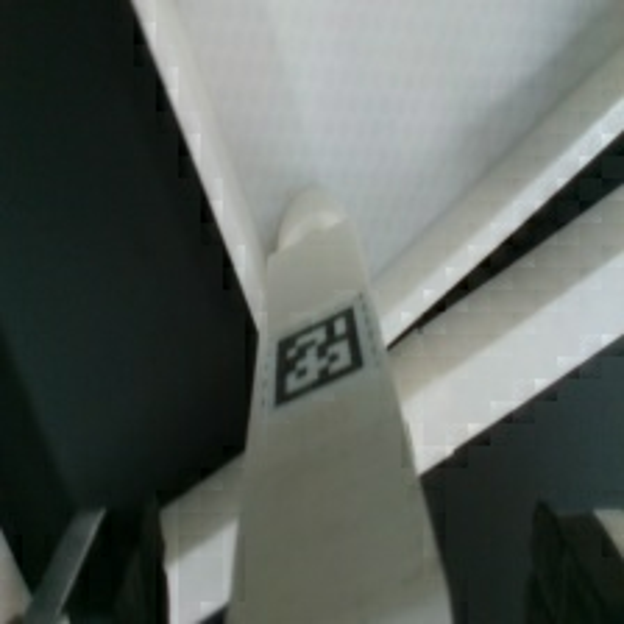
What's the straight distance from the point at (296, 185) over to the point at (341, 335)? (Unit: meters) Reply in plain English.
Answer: Straight-line distance, the point at (296, 185) to the point at (341, 335): 0.087 m.
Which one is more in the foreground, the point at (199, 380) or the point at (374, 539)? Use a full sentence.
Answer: Comparing how far the point at (199, 380) and the point at (374, 539) are from the camera, the nearer is the point at (374, 539).
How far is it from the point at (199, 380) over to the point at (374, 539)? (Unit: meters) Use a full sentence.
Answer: Measured in 3D, the distance from the point at (199, 380) to the point at (374, 539) is 0.150 m.
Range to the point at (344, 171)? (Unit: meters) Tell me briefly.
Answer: The point at (344, 171) is at a depth of 0.185 m.
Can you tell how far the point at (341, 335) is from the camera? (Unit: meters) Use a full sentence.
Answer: The range from the camera to the point at (341, 335) is 0.105 m.
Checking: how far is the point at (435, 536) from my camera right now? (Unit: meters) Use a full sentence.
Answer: The picture puts the point at (435, 536) at a depth of 0.229 m.
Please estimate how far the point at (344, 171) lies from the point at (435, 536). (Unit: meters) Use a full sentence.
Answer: The estimated distance from the point at (435, 536) to the point at (344, 171) is 0.119 m.
